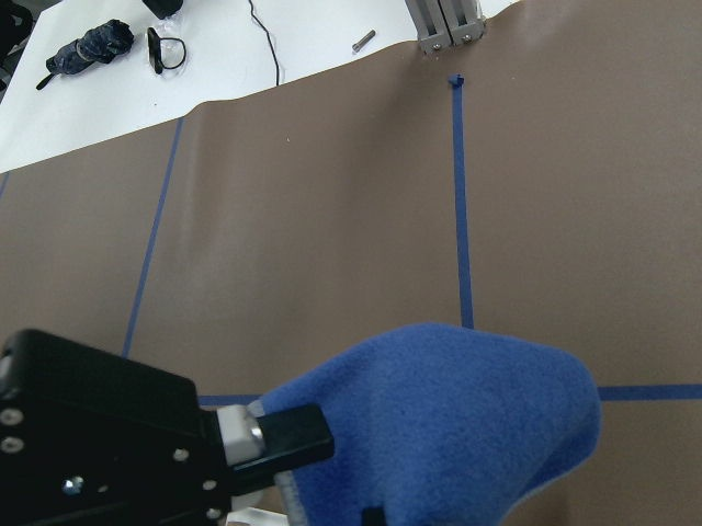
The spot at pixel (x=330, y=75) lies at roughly 62.5 centimetres from the camera.
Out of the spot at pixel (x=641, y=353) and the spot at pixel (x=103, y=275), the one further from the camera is the spot at pixel (x=103, y=275).
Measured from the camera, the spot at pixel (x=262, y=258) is 55.6 centimetres away.
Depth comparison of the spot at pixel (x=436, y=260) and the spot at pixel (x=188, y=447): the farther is the spot at pixel (x=436, y=260).
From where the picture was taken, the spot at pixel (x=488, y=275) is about 43.5 centimetres away.
